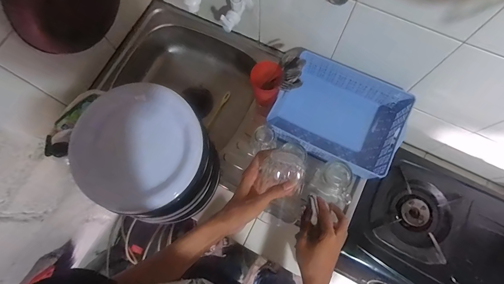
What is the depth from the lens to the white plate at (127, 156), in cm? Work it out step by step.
Opposite edges: (68, 147), (203, 147)
Physical size across the view: about 23.2 cm
Apparent size = 203 - 68 = 135 px
Focal length: about 280 px
Distance = focal length * physical size / apparent size = 280 * 23.2 / 135 = 48.1 cm
